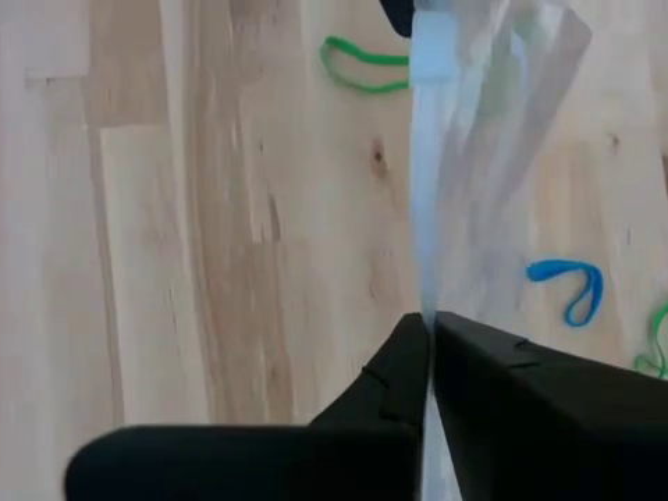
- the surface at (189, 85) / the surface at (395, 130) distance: 0.132 m
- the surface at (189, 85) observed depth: 0.293 m
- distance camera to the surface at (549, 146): 0.274 m
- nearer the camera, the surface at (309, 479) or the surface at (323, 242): The surface at (309, 479)
